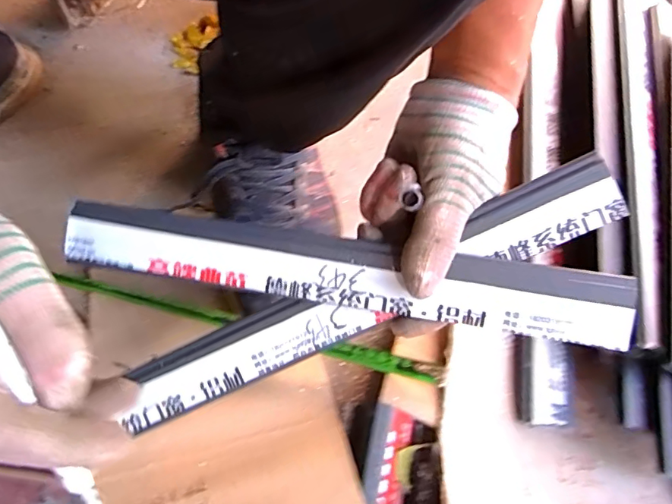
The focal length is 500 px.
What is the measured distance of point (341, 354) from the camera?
40.4 centimetres

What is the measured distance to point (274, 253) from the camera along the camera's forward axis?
12.15 inches

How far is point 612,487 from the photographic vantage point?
373mm

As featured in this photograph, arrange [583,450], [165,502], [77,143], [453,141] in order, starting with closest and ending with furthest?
1. [453,141]
2. [165,502]
3. [583,450]
4. [77,143]

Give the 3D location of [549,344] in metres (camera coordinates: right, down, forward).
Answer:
(0.179, 0.078, 0.421)

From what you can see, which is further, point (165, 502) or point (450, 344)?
point (450, 344)

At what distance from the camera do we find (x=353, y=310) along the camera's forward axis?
1.033 ft

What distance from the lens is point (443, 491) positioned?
35.5 centimetres

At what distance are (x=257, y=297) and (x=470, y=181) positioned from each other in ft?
0.688

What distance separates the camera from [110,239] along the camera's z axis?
31.8cm

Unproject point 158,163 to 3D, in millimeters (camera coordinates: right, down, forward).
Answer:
(-187, -93, 527)

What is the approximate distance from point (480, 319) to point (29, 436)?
0.232 metres

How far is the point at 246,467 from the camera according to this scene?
37.0cm

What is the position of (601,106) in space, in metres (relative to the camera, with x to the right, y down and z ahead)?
(0.251, -0.137, 0.474)

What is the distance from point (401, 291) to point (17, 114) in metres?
0.497

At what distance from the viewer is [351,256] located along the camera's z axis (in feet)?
1.001

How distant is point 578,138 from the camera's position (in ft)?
1.580

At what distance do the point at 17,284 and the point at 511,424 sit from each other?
35.0 centimetres

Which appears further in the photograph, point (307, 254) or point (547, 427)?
point (547, 427)

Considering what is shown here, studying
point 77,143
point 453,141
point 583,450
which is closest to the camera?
point 453,141

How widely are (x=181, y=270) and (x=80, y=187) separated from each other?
0.267m

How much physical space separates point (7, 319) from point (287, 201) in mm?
253
